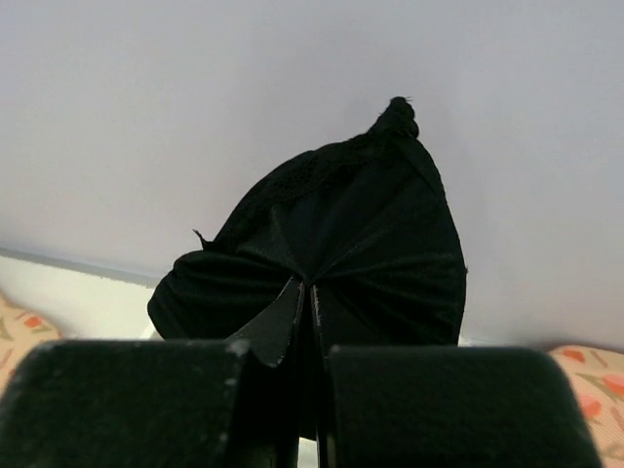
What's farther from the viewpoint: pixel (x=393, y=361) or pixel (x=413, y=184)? Pixel (x=413, y=184).
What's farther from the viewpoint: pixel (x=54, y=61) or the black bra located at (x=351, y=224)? Pixel (x=54, y=61).
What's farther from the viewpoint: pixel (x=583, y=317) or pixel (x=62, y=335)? Pixel (x=62, y=335).
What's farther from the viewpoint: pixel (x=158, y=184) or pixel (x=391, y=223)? Pixel (x=158, y=184).
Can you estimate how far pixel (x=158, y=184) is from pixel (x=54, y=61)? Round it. 13 cm.
